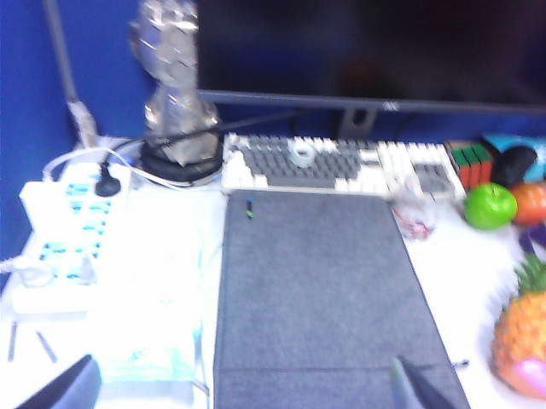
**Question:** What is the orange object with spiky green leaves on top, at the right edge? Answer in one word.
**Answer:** Pineapple

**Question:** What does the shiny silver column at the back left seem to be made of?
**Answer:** Shiny metal

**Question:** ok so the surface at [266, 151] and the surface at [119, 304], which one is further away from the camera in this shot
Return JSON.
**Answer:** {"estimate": "surface at [266, 151]"}

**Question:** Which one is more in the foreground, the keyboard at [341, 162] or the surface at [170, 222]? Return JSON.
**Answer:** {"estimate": "surface at [170, 222]"}

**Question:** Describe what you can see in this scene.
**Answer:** A white desk stands against a blue partition, with a dark screen at the back and a keyboard below it. A large grey mat covers the middle of the desk, with power strips and cables on the left. Brightly coloured fruit and other small objects are along the right side.

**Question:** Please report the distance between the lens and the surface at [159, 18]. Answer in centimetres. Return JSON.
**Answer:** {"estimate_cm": 54.3}

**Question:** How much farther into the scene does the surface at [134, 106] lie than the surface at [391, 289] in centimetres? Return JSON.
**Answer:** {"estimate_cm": 19.6}

